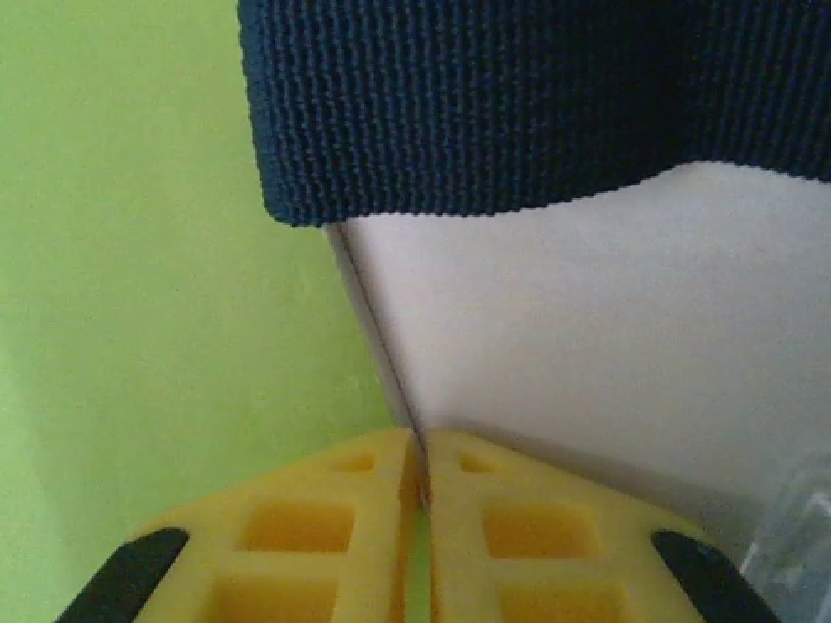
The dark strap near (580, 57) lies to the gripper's right.
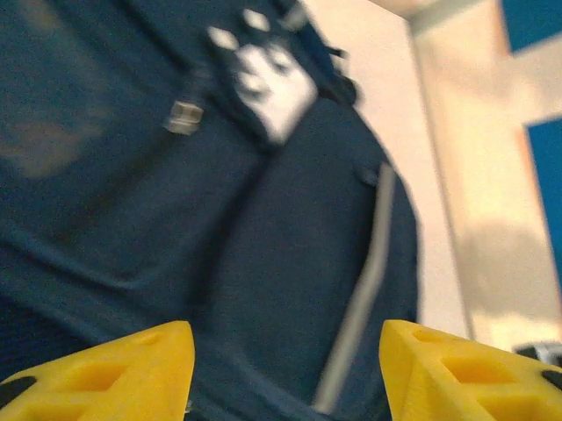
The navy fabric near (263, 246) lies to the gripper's left.
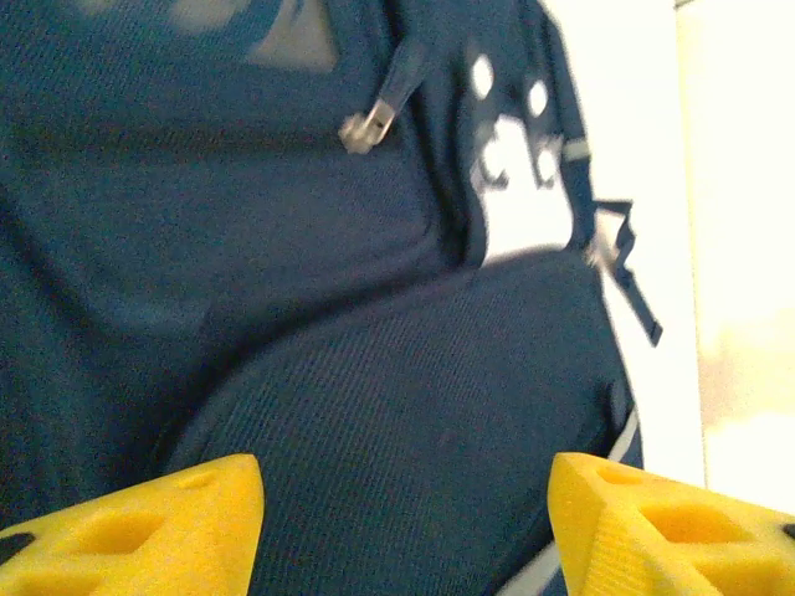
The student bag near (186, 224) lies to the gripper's left.
